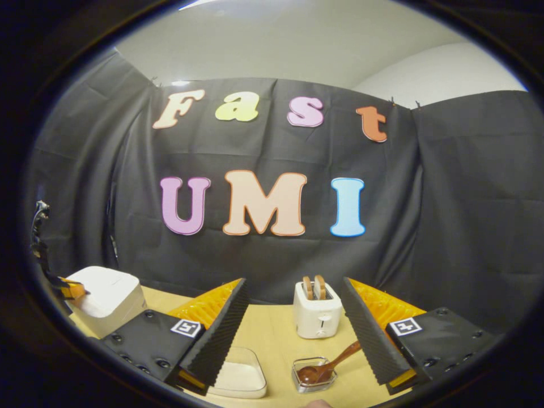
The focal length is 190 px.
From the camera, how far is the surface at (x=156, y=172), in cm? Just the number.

76.8

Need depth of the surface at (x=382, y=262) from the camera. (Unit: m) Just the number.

0.722

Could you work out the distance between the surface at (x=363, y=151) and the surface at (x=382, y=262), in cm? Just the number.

64.4

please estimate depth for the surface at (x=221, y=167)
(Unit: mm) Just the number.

765

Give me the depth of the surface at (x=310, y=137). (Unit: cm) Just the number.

80.4

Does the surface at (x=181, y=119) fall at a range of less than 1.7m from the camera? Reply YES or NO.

YES

